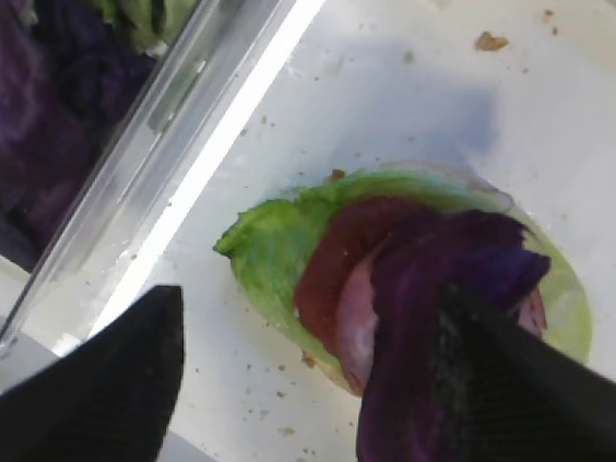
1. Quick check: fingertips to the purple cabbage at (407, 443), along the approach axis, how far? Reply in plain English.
The gripper's remaining advance to be level with the purple cabbage at (407, 443) is 0.7 cm.
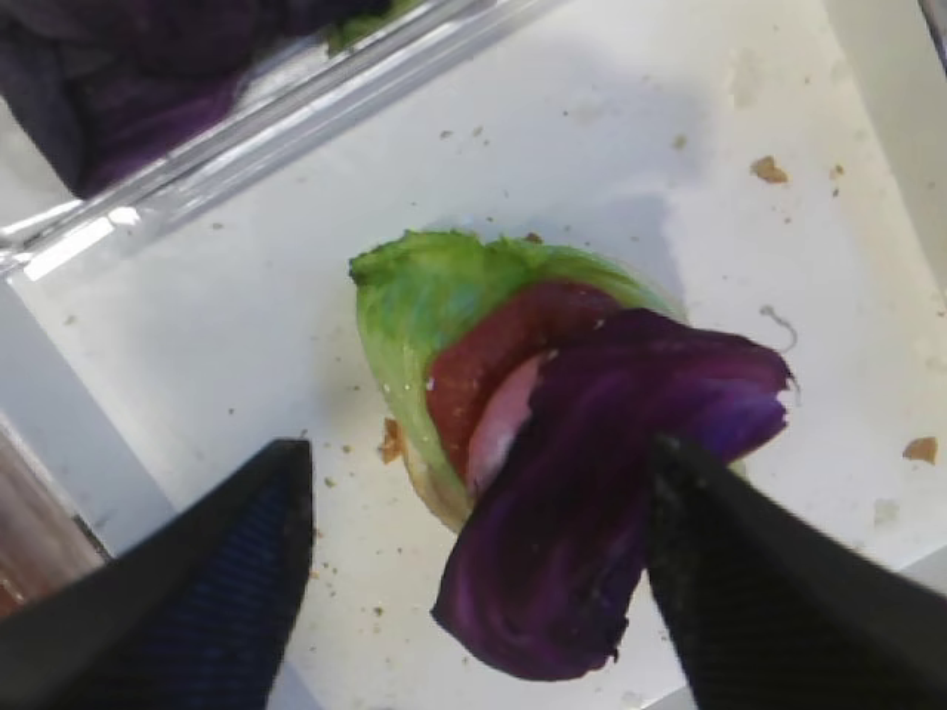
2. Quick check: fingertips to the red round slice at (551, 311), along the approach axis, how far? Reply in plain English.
The gripper's remaining advance to be level with the red round slice at (551, 311) is 6.9 cm.
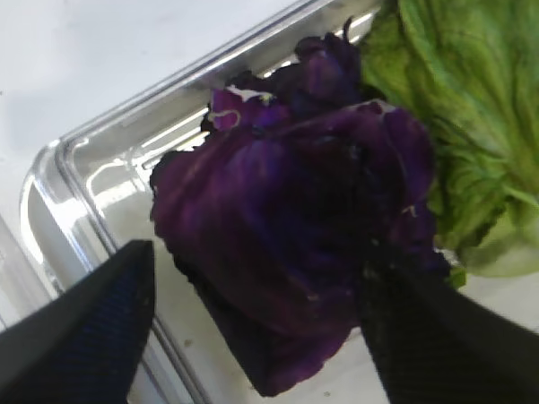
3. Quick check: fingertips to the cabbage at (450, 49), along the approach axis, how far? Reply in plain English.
The gripper's remaining advance to be level with the cabbage at (450, 49) is 6.6 cm.
